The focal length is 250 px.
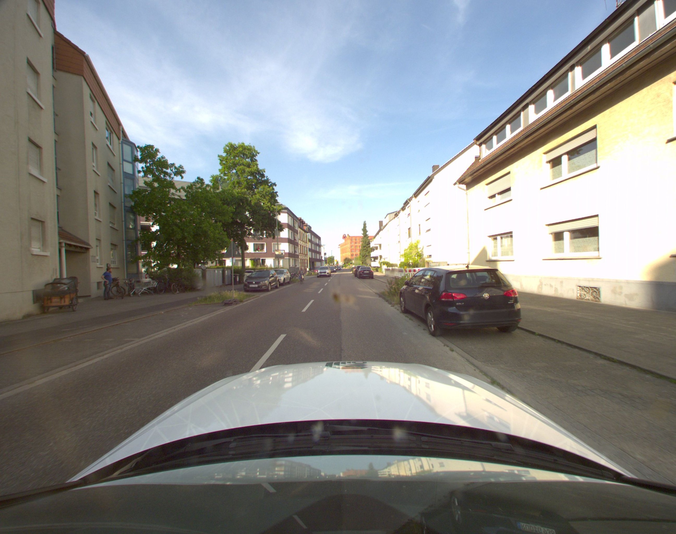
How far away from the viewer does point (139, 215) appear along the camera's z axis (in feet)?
59.5

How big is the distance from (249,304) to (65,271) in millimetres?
7895

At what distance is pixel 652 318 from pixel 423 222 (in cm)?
2378

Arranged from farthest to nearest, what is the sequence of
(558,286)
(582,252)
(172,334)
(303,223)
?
(303,223) → (558,286) → (582,252) → (172,334)

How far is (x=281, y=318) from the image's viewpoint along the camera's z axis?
7.68 meters

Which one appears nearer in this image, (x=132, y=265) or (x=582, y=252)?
(x=582, y=252)

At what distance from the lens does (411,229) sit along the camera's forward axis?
104ft

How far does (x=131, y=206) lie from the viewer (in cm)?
2076

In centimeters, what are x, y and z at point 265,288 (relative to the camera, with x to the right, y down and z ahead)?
(-504, 149, 1648)

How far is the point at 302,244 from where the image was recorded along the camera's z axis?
65743 millimetres

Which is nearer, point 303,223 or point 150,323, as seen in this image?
point 150,323

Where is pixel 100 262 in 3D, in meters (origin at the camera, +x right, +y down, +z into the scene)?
(-14.74, -0.19, 15.39)

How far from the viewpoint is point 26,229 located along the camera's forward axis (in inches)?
336

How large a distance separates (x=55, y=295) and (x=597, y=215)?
18575 millimetres

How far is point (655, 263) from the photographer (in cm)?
641

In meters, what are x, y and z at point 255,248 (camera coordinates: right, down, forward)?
(-16.66, -3.16, 48.49)

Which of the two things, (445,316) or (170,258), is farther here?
(170,258)

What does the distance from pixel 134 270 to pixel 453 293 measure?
2559cm

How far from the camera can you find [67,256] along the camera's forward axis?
1318 cm

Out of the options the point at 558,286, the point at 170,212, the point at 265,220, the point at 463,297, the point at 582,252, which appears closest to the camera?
the point at 463,297

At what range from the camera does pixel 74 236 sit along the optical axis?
526 inches

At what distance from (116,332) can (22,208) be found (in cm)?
617

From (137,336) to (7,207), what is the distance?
6.82m
